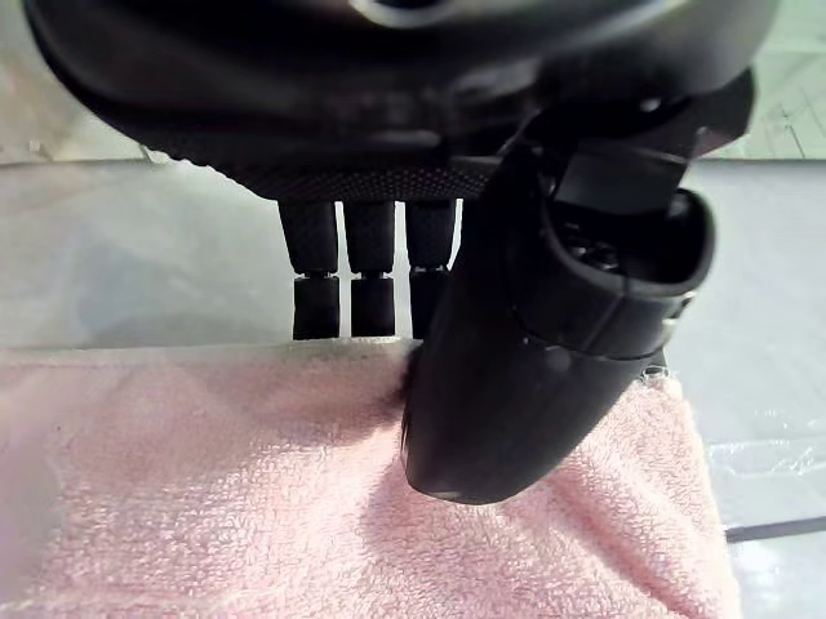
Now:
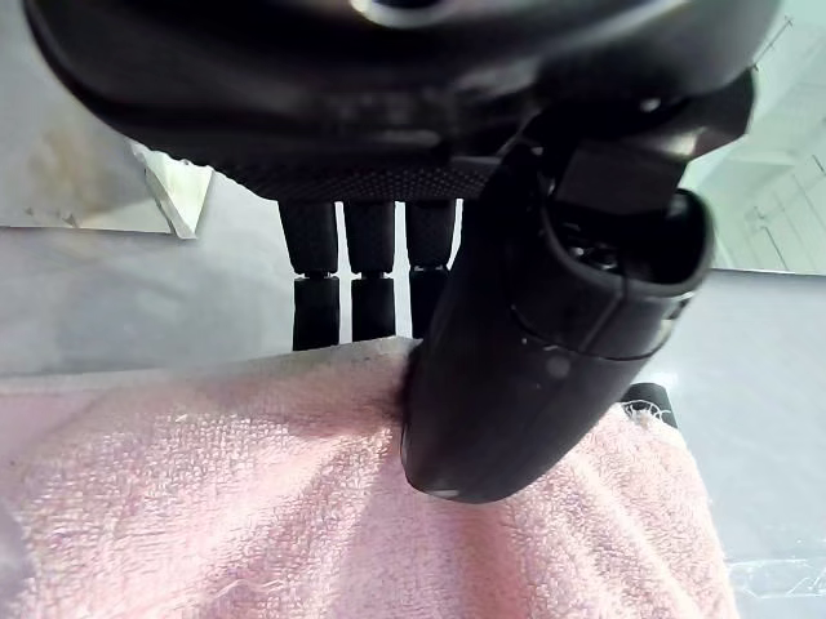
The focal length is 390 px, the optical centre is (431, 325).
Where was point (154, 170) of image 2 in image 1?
hidden
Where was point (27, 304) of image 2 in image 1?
[16, 242]
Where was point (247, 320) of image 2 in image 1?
[232, 244]
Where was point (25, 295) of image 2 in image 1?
[12, 234]
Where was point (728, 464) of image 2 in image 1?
[717, 357]
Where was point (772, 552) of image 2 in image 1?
[755, 436]
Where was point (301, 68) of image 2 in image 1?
on the gripper
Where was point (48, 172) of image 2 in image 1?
[9, 100]
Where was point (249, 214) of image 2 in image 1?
hidden
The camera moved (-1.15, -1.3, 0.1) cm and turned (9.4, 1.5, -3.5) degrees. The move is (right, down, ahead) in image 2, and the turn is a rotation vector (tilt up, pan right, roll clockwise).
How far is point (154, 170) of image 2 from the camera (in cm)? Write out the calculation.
Same point in image 1: hidden, so can't triangulate
Depth ≈ 18.8 cm
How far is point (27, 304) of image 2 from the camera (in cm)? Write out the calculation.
Same point in image 1: (16, 242)
Lens distortion: small
With the camera's turn undone = (16, 242) rotated by (-9.4, -1.5, 3.5) degrees = (9, 280)
Parallax in y = 280 − 304 = -24 px
Pixels from centre = 280 − 325 = -45 px
Depth = (focal length × move down − pixels from centre × move ahead) ÷ parallax = (390 × (-1.3) − (-45) × 0.1) ÷ (-24) = (-507 − (-4.5)) ÷ (-24) = -502.5 ÷ (-24) = 20.9 cm
